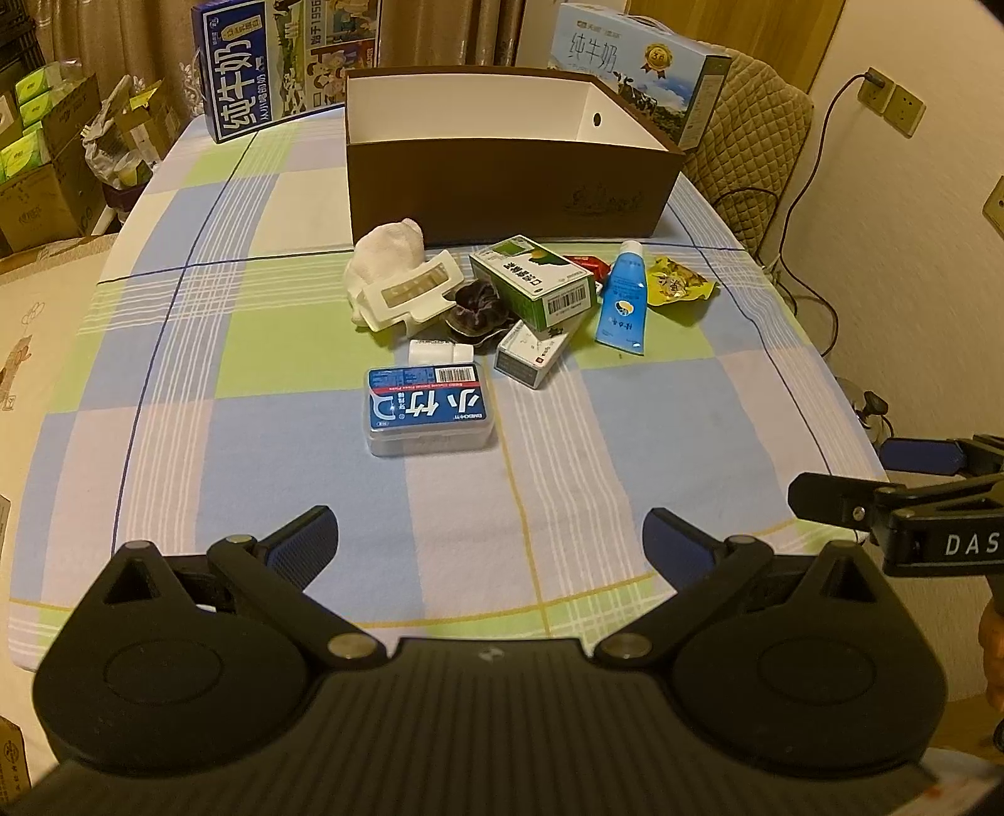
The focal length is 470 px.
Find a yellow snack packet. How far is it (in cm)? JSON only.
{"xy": [678, 283], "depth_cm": 44.0}
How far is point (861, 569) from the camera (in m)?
0.066
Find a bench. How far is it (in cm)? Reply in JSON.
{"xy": [440, 503], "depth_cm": 30.0}
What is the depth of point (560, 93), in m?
0.554
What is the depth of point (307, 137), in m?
0.564
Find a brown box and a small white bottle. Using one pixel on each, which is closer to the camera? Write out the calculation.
Brown box: pixel (509, 189), depth ≈ 41.3 cm
Small white bottle: pixel (440, 351), depth ≈ 34.0 cm
Comparison: 34.0 < 41.3
Closer to the camera: small white bottle
